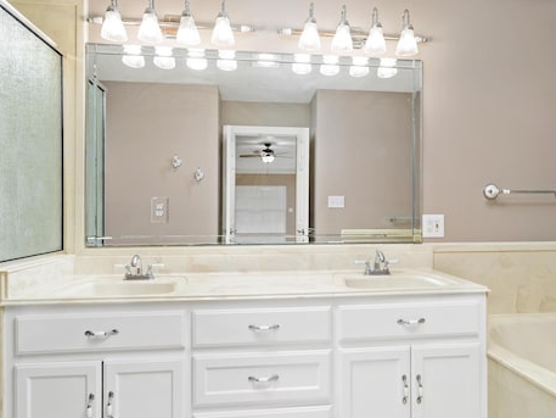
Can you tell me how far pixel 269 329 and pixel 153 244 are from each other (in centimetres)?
83

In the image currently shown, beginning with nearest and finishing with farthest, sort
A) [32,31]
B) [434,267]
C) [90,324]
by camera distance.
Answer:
[90,324] < [32,31] < [434,267]

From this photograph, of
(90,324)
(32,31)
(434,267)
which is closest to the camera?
(90,324)

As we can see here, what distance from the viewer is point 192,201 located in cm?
211

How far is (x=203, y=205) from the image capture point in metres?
2.12

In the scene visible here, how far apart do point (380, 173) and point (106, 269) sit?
150 cm

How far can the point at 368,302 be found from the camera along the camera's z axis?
163 cm

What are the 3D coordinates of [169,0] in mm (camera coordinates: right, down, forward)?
(-545, -1054, 2130)

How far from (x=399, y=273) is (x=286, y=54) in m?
1.29

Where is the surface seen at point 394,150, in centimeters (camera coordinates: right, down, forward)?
(64, -32, 220)

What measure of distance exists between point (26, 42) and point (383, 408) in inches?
84.0

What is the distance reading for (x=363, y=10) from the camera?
7.22ft

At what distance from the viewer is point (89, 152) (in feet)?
6.84

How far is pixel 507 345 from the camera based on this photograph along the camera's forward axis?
1.94m

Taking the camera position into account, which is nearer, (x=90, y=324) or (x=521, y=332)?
(x=90, y=324)

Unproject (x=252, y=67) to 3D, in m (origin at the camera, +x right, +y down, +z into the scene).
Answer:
(-0.13, -0.74, 2.16)

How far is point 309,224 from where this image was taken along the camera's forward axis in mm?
2157

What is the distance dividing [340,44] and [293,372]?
1.60m

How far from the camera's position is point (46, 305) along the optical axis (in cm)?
153

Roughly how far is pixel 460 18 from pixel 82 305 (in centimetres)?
233

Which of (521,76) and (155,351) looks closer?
(155,351)

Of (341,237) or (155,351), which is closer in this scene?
(155,351)

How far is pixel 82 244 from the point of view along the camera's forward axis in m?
2.05
